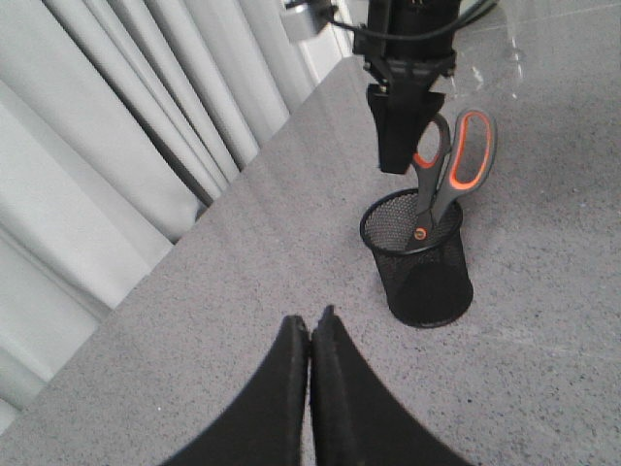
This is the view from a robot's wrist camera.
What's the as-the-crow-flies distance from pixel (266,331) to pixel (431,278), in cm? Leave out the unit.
19.8

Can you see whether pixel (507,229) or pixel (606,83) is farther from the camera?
pixel (606,83)

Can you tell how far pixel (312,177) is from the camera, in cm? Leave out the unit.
73.5

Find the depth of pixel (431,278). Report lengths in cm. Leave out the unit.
41.0

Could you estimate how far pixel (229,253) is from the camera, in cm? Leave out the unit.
65.8

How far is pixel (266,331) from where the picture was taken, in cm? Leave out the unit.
51.6

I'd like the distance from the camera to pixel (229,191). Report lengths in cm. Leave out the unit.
79.9

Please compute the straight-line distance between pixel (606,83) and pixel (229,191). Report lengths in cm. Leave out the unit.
56.5

